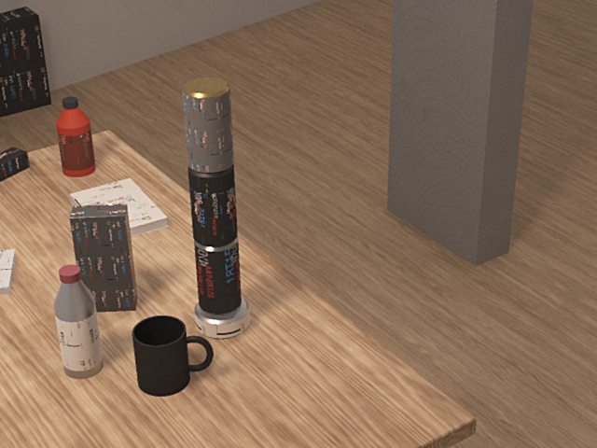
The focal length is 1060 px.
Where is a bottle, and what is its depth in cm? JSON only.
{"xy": [75, 140], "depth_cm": 206.1}
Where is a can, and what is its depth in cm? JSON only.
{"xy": [213, 207], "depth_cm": 152.2}
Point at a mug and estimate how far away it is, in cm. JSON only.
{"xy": [165, 360], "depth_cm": 148.3}
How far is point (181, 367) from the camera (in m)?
1.51
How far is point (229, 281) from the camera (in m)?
1.59
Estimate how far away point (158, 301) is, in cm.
172.0
